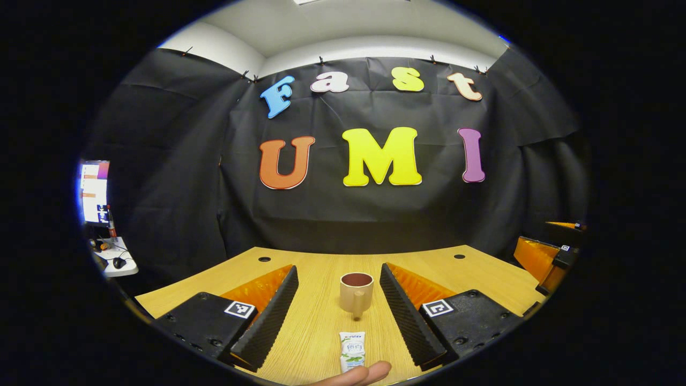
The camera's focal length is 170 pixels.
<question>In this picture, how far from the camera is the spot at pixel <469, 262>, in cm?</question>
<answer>Its depth is about 46cm.</answer>
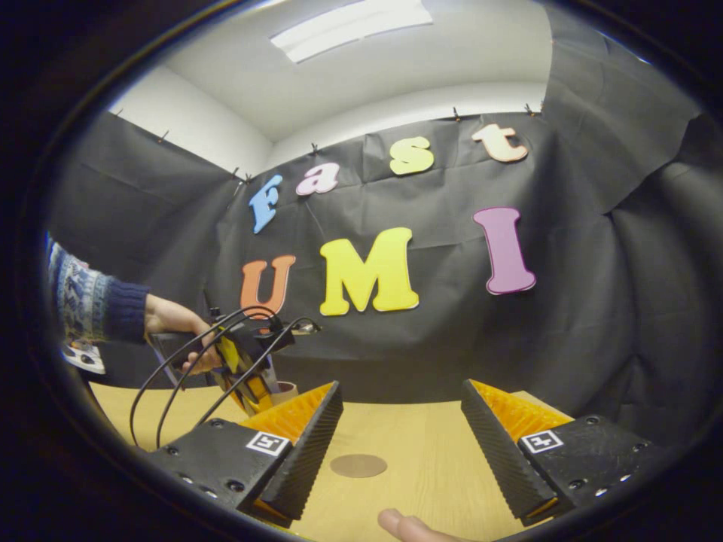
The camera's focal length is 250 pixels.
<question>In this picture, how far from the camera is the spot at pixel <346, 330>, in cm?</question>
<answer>Its depth is about 76cm.</answer>
